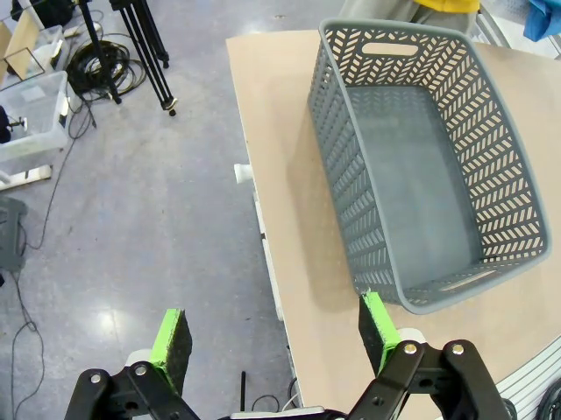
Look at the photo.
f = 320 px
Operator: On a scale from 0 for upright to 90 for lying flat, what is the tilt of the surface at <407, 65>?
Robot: 4 degrees
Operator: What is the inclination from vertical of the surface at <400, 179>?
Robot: 89 degrees
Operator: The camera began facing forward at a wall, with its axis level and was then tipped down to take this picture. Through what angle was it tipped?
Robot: 74 degrees
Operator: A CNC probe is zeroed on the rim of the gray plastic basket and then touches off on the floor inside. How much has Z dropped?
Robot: 12cm
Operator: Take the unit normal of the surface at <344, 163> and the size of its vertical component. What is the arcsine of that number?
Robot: 3 degrees
